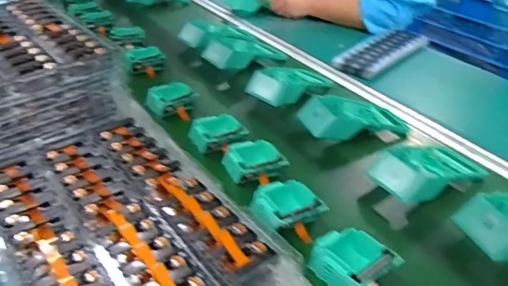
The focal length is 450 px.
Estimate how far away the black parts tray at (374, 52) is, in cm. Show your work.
Opposite edges: (331, 63), (428, 40)
Physical size: about 23.0 cm
Apparent size = sqrt((428 - 331)^2 + (63 - 40)^2) = 100 px
Distance = focal length * physical size / apparent size = 450 * 23.0 / 100 = 103.5 cm
